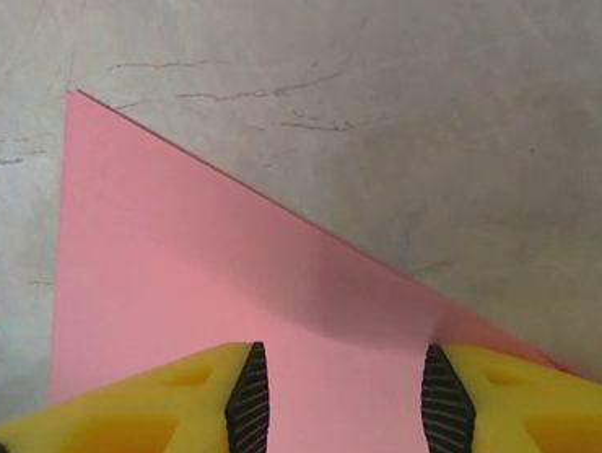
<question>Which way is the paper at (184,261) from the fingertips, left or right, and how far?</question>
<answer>3cm left.</answer>
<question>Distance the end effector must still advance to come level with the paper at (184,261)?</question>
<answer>2cm.</answer>
